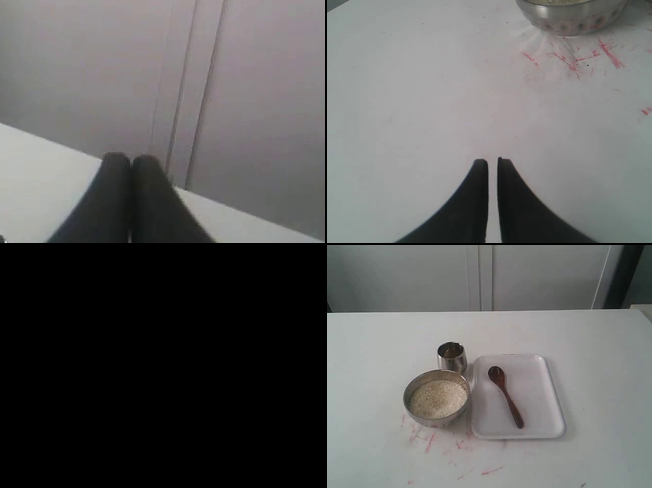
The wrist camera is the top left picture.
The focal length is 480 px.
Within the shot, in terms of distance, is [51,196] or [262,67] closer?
[51,196]

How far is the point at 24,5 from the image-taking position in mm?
1221

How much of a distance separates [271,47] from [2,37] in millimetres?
733

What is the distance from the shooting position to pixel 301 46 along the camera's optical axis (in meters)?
1.05

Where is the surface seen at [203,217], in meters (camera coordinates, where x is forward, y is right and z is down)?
(0.836, 0.067, 0.158)

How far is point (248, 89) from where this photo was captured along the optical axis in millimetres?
1147

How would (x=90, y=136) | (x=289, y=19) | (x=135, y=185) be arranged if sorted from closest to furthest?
1. (x=135, y=185)
2. (x=289, y=19)
3. (x=90, y=136)

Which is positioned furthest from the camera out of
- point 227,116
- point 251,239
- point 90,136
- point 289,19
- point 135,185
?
point 90,136

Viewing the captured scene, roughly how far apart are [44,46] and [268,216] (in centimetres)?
74.9

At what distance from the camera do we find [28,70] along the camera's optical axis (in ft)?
4.38

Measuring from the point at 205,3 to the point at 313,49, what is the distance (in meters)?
0.25

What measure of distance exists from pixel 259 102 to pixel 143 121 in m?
0.32

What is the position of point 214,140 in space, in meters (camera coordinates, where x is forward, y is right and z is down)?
(1.253, 0.133, 0.048)

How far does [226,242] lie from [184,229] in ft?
2.43

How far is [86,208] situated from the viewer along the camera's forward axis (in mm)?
92

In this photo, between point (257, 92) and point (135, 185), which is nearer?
point (135, 185)

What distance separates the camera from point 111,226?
86 millimetres

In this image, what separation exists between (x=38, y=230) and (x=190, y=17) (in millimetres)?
580

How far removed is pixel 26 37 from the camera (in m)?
1.27

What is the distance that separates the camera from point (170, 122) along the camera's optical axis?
4.160ft

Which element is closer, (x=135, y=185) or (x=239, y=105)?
(x=135, y=185)

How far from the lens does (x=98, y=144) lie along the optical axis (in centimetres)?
139.6

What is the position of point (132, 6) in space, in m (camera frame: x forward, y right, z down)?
(1.123, -0.071, -0.276)
